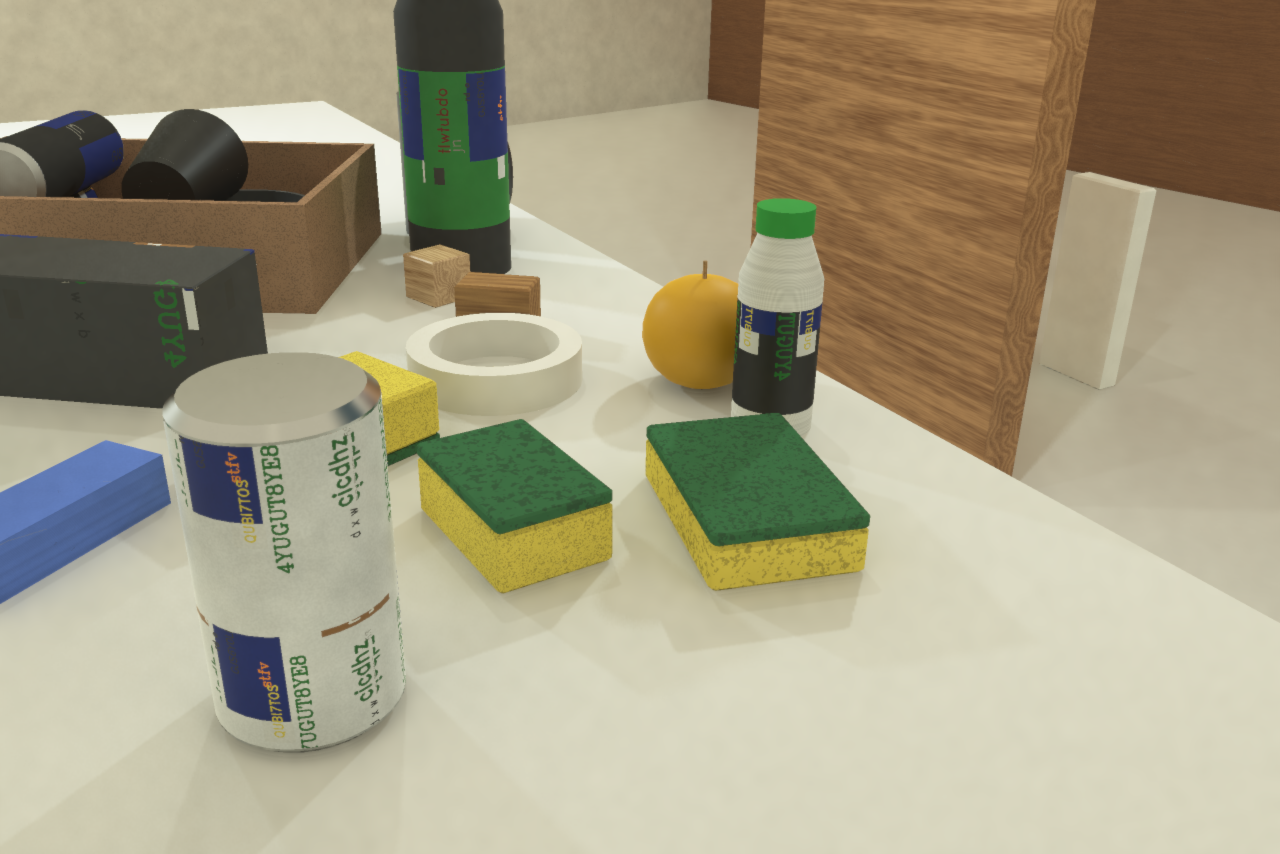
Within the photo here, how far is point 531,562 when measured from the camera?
1.546 feet

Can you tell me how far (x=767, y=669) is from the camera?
16.88 inches

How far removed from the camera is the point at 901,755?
387 mm

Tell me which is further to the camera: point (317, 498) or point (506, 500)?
point (506, 500)

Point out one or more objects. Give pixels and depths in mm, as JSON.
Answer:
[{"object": "bottle", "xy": [779, 316], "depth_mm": 578}]

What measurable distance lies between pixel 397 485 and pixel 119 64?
3.655 meters

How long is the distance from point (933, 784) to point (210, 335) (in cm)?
44.3

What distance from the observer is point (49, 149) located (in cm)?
79.8

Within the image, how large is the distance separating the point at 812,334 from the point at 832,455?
0.209ft

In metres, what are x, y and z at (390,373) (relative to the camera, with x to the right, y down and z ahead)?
(-0.129, -0.028, 0.589)

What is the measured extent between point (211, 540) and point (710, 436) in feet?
0.852

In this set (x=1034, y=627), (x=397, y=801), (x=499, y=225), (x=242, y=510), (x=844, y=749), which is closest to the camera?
(x=242, y=510)

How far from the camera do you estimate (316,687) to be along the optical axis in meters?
0.369

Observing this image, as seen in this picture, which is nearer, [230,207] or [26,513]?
[26,513]

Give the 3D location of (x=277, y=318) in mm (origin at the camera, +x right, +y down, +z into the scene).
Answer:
(-244, -73, 765)

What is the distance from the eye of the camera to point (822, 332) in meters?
2.102

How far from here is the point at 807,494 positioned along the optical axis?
1.623ft

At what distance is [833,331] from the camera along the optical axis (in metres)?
2.073
